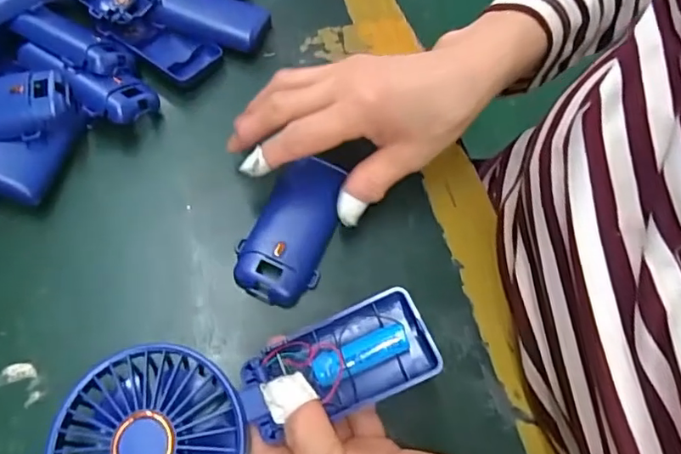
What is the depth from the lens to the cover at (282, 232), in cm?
31.8
